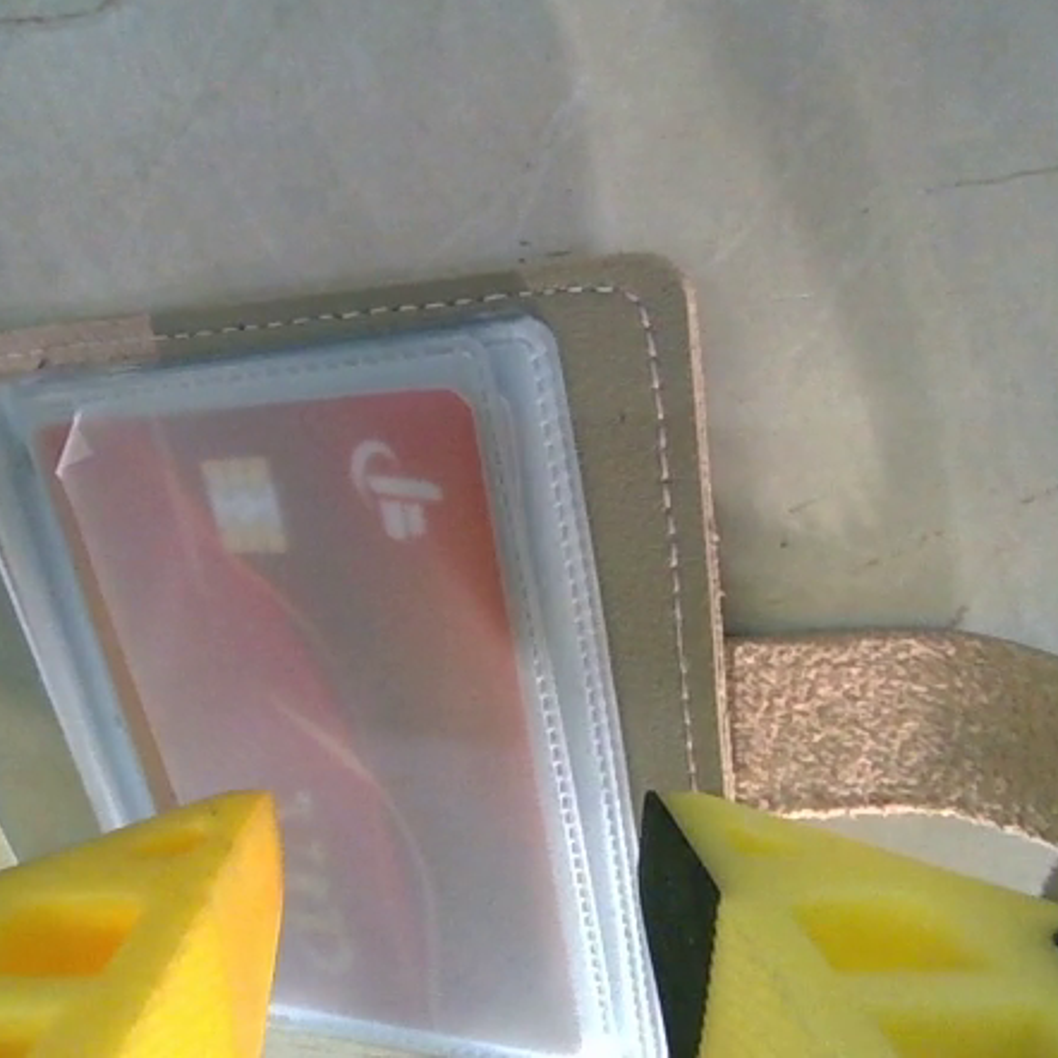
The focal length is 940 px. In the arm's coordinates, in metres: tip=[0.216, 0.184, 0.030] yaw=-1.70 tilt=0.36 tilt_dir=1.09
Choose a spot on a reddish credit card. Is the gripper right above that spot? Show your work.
Reddish credit card: pixel (326, 654)
Spot straight below the gripper: (503, 756)
Gap right in the picture ~ -0.022 m
Gap up in the picture ~ 0.010 m
Picture right, in the arm's axes = (cos(yaw), sin(yaw)) = (cos(-1.70), sin(-1.70)) = (-0.129, -0.992)
Picture up, in the arm's axes = (-sin(yaw), cos(yaw)) = (0.992, -0.129)
Move = gap right * picture right + gap up * picture up = -0.022 * (-0.129, -0.992) + 0.010 * (0.992, -0.129) = (0.013, 0.021) m
Target = tip + move = (0.216, 0.184) + (0.013, 0.021) = (0.229, 0.205) m
Distance to move = sqrt(0.013**2 + 0.021**2) = 0.025 m
Lined up (within 0.02 m)? 0.025 >= 0.02, so no
